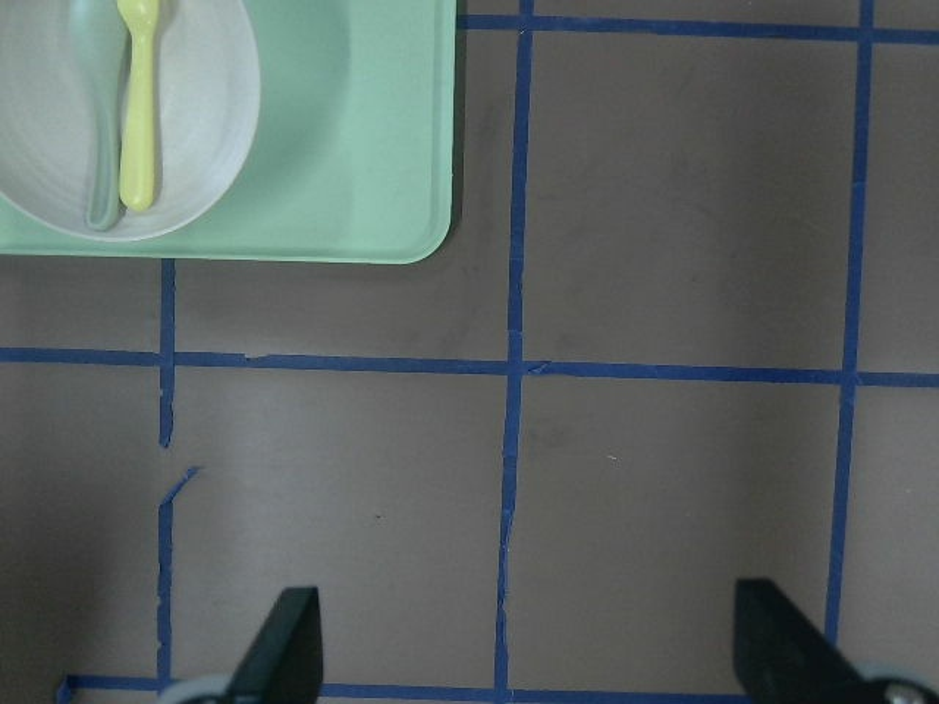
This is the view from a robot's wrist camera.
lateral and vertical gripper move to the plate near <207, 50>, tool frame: Left 19.6 centimeters / up 23.2 centimeters.
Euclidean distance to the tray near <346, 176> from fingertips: 37.4 centimeters.
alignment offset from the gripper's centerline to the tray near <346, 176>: Left 10.2 centimeters / up 14.8 centimeters.
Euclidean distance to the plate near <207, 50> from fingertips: 44.7 centimeters.
